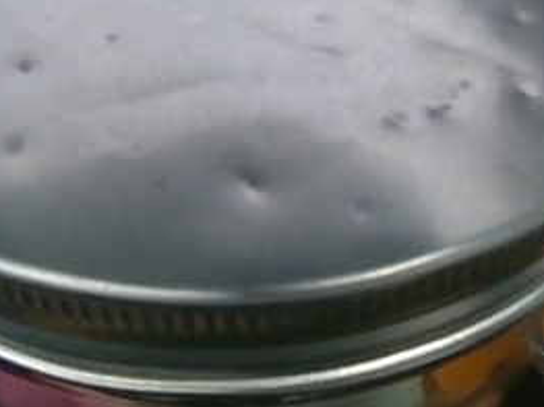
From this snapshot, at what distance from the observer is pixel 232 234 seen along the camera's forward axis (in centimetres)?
5.1

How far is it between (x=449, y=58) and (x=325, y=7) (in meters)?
0.011

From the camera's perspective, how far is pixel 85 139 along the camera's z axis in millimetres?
55

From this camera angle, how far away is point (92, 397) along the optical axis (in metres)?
0.062

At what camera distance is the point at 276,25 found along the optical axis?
0.061 metres

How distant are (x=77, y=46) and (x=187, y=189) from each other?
0.016 m

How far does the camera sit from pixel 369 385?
6.0 centimetres

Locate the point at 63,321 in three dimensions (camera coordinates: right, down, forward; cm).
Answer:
(-1.4, 0.8, 5.3)

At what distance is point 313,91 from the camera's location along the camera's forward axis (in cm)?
5.8

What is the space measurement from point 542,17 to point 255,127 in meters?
0.025

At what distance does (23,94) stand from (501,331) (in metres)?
0.040

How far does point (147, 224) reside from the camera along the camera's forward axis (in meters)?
0.052

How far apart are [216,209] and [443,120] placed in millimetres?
17

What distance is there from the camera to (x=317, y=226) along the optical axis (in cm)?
5.1

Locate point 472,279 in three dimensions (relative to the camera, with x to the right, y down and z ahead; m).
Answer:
(0.013, 0.005, 0.054)

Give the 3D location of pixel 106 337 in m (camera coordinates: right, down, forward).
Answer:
(-0.011, 0.009, 0.054)

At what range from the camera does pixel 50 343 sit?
0.185 ft
